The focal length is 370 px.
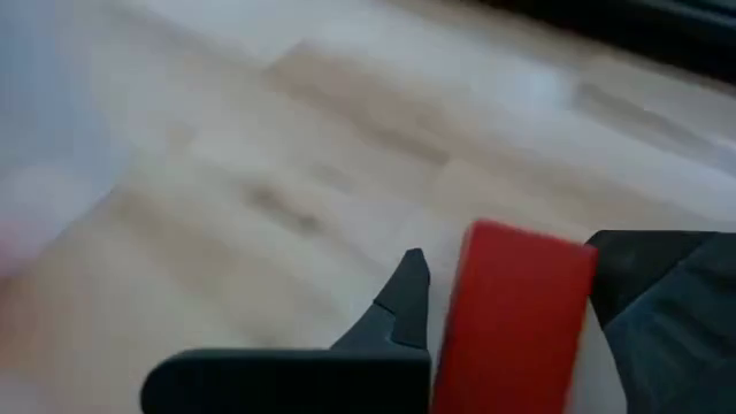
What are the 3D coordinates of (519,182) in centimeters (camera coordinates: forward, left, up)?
(12.0, -4.7, 0.9)

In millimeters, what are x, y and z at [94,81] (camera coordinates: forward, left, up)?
(152, 114, 52)

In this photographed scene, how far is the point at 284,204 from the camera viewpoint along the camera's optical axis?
0.119m

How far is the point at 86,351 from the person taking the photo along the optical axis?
0.099 m

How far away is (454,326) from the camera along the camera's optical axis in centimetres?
9.4

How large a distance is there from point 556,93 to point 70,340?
0.173m

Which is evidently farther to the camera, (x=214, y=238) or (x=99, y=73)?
(x=99, y=73)

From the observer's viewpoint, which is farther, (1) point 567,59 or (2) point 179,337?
(1) point 567,59

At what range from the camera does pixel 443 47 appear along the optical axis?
0.504 feet

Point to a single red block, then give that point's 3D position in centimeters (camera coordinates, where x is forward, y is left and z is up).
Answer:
(514, 316), at (9.3, -3.5, -2.7)

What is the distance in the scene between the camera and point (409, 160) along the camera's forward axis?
12.6cm

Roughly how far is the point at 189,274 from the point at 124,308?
0.062ft

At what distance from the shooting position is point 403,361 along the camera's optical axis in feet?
0.126

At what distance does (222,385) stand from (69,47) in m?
0.191

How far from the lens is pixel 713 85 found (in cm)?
13.5

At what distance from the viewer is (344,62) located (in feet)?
0.495
